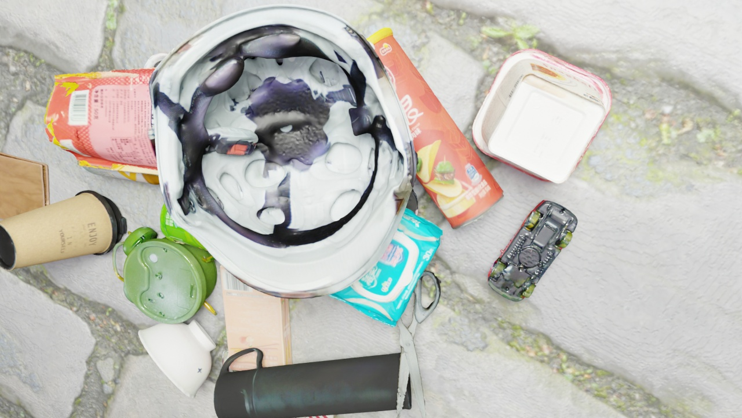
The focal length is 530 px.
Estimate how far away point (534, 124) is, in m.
0.452
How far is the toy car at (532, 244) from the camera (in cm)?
58.6
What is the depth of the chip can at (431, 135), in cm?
56.9
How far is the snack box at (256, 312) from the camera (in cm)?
71.5
